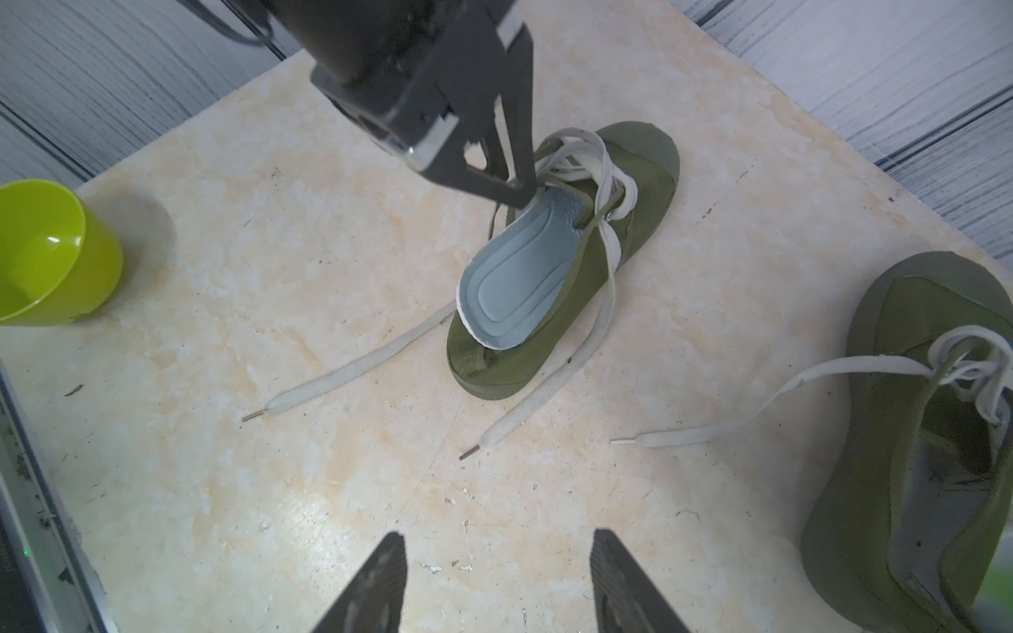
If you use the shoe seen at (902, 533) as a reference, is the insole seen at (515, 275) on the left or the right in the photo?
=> left
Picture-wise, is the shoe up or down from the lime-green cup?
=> down
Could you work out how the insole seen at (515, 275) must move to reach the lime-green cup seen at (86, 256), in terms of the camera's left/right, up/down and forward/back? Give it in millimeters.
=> left 334 mm / up 23 mm / forward 53 mm
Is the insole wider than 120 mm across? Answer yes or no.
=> no
